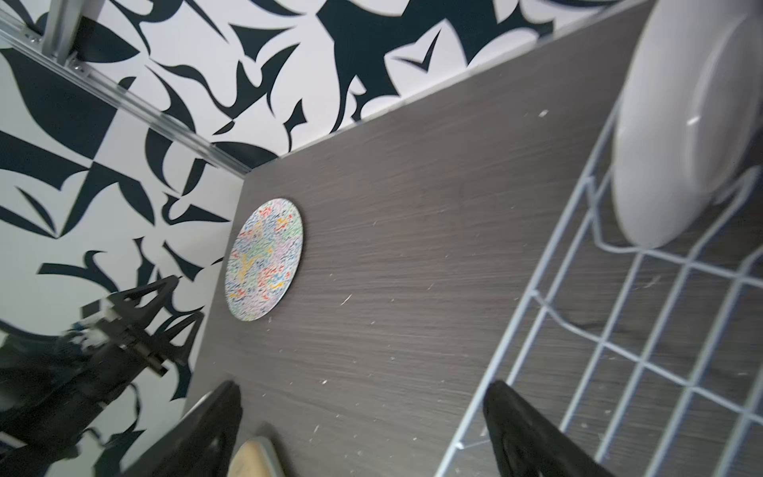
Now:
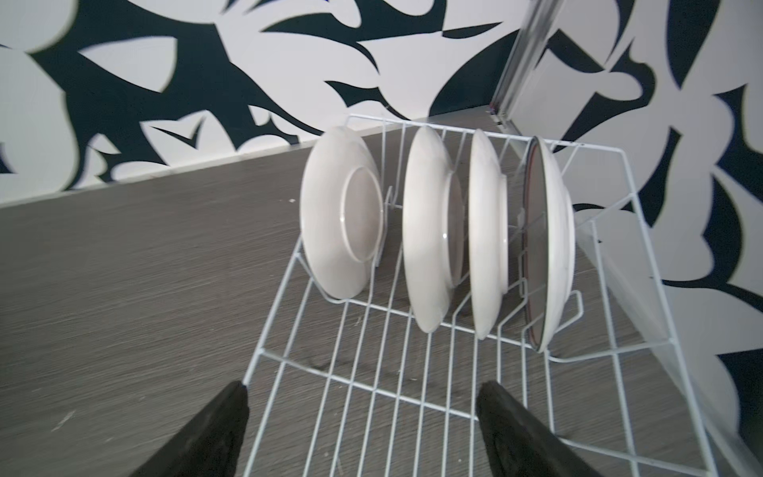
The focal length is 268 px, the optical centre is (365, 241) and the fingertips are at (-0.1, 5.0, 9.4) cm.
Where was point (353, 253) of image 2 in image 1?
[694, 179]
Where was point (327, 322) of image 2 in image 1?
[594, 274]
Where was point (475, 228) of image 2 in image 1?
out of view
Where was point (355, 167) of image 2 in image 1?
[732, 24]
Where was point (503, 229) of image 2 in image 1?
out of view
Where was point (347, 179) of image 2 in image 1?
[713, 47]
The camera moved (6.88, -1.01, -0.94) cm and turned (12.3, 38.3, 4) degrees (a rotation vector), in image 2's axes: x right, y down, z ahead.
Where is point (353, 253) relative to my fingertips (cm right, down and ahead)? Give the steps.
Match in image 1: (694, 179)
Lens distortion: small
Corrected for the turn = (694, 179) rotated by (-12.3, -38.3, -4) degrees = (420, 241)
Disparity in x = 420 - 353 = 67 px
Pixels from centre = 420 - 365 = 55 px
Depth = (focal length * move right - pixels from centre * move ahead) / disparity = (268 * 6.88 - 55 * (-0.94)) / 67 = (1843.84 - (-51.7)) / 67 = 1895.54 / 67 = 28.3 cm
Right of the camera = (x - centre x) * depth / focal length = (353 - 365) * 28.3 / 268 = -1.3 cm
Down from the camera = (y - centre y) * depth / focal length = (253 - 241) * 28.3 / 268 = 1.3 cm
Offset = (right, down, depth) - fingertips = (-1.3, 1.3, 28.3) - (-0.1, 5.0, 9.4) = (-1.2, -3.7, 18.9) cm
Would closing now pinch that exact spot? no
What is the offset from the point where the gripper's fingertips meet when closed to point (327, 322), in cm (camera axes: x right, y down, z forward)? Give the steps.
Match in image 1: (594, 274)
Lens distortion: small
Corrected for the turn = (594, 274) rotated by (-12.3, -38.3, -4) degrees = (382, 313)
Disparity in x = 382 - 327 = 55 px
Pixels from centre = 382 - 365 = 17 px
Depth = (focal length * move right - pixels from centre * move ahead) / disparity = (268 * 6.88 - 17 * (-0.94)) / 55 = (1843.84 - (-15.98)) / 55 = 1859.82 / 55 = 33.8 cm
Right of the camera: about -4.7 cm
Down from the camera: about 9.6 cm
Offset = (right, down, depth) - fingertips = (-4.7, 9.6, 33.8) - (-0.1, 5.0, 9.4) = (-4.6, 4.6, 24.4) cm
Would closing now pinch that exact spot? no
